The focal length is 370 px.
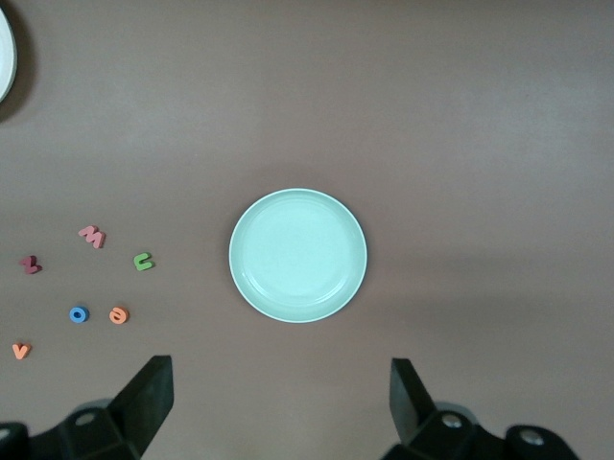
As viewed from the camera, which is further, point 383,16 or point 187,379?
point 187,379

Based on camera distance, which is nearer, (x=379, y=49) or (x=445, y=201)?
(x=379, y=49)

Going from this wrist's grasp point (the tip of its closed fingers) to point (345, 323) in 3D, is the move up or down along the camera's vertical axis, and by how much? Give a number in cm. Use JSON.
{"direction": "down", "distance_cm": 8.4}

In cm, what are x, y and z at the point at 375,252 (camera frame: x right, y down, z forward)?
(10.0, 3.2, 56.0)

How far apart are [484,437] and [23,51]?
27.06 inches

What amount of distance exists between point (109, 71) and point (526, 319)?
72.3 centimetres

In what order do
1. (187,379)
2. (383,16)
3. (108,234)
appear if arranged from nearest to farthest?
(383,16) < (108,234) < (187,379)

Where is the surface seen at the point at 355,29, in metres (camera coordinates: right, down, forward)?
(0.064, -0.280, 0.510)

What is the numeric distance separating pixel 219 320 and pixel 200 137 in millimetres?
279

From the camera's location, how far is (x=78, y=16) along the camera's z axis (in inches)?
20.07

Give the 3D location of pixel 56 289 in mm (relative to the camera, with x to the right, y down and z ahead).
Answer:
(-394, 91, 572)

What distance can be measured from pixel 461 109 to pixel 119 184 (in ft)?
1.671

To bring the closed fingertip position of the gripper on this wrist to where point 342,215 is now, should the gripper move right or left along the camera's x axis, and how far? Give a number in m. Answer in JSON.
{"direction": "right", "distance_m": 0.059}

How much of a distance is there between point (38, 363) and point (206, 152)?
1.442 feet

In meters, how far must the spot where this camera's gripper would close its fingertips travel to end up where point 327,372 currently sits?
0.461

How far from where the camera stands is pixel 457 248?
559 millimetres

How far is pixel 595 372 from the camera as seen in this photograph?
0.589 metres

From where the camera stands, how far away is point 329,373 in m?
0.592

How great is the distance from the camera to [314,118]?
52.9 cm

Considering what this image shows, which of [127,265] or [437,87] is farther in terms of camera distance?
[127,265]

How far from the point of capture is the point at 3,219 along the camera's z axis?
555mm

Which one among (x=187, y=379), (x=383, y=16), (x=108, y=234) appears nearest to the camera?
(x=383, y=16)

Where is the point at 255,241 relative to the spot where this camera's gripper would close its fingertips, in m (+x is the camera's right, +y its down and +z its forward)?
(-0.069, -0.046, 0.387)

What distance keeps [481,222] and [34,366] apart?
2.426ft

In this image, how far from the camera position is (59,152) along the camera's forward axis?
0.539 m

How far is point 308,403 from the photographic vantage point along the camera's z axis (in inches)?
23.68

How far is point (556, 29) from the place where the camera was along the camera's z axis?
51.0 centimetres
